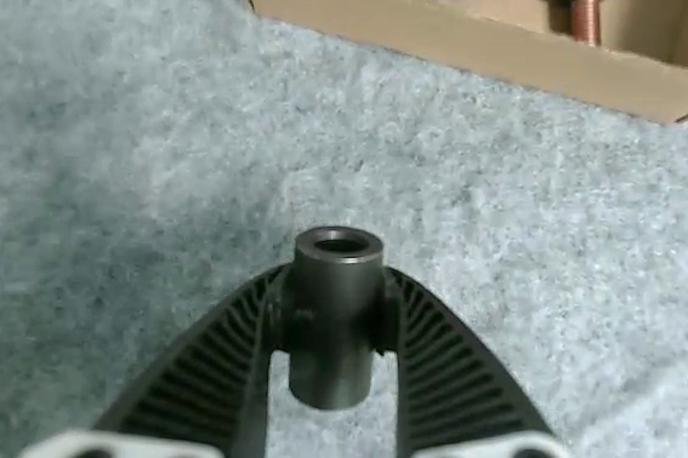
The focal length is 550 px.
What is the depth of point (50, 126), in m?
0.176
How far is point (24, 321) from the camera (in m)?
0.162
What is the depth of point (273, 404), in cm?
15.7
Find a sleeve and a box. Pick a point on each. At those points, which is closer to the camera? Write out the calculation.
Sleeve: at (333, 354), depth ≈ 11.2 cm
Box: at (449, 27), depth ≈ 15.7 cm
Comparison: 11.2 < 15.7
Closer: sleeve
